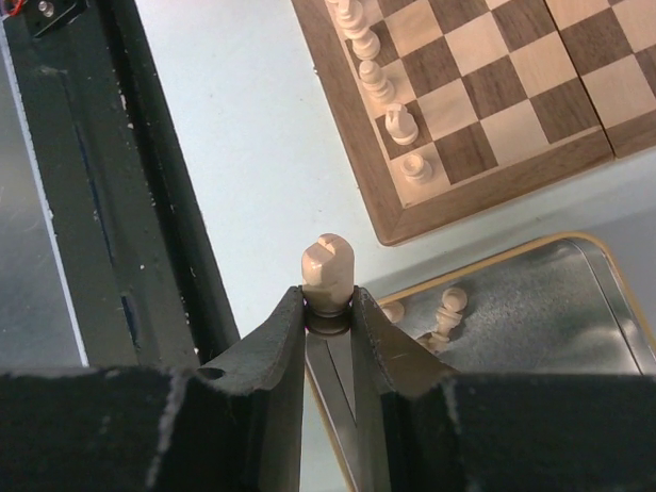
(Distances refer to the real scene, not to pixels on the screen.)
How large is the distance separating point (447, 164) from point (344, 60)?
0.103m

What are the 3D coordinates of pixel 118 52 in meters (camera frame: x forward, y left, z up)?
(0.394, 0.198, 0.183)

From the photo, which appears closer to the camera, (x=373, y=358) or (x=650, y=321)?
(x=373, y=358)

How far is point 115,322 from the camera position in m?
0.374

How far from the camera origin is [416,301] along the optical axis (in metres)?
0.284

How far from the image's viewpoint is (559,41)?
24.0cm

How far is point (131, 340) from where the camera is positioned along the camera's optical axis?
36.7cm

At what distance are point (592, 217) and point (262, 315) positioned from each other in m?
0.239

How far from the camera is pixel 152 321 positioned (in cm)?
36.1

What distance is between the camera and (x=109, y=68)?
38.9 centimetres

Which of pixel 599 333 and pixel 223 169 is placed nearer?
pixel 599 333

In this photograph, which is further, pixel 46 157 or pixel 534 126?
pixel 46 157

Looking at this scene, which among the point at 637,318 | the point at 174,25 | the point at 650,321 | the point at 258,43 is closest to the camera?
the point at 637,318

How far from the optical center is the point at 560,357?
25.3 centimetres

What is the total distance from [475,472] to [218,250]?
33.1cm

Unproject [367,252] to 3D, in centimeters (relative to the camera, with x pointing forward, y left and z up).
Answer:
(30.2, -2.9, -0.5)

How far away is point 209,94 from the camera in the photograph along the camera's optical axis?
35.4 cm

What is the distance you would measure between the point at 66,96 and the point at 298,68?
24.4cm

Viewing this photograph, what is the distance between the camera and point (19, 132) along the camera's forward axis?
427 mm

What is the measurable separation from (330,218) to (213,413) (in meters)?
0.276

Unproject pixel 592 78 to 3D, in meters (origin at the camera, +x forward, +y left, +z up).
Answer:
(0.234, -0.151, 0.096)

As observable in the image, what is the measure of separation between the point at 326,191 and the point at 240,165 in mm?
79

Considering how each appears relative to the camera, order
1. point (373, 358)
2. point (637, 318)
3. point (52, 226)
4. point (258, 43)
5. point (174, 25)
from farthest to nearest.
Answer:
point (52, 226) > point (174, 25) > point (258, 43) > point (637, 318) > point (373, 358)
